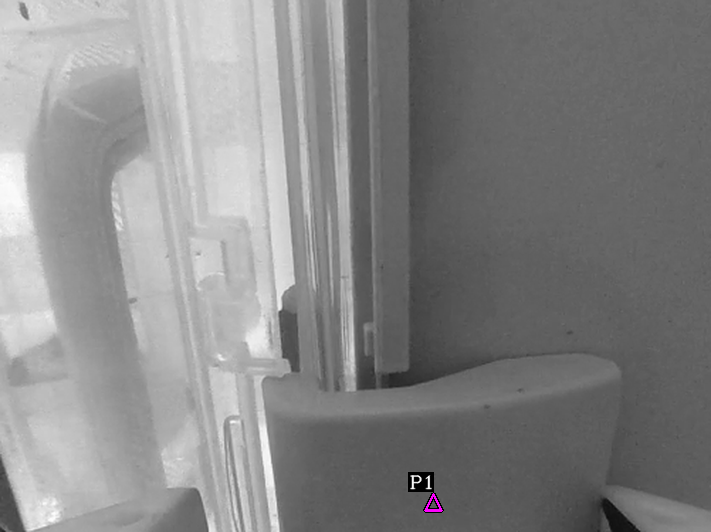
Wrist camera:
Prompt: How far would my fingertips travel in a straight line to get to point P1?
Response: Approx. 2 centimetres.

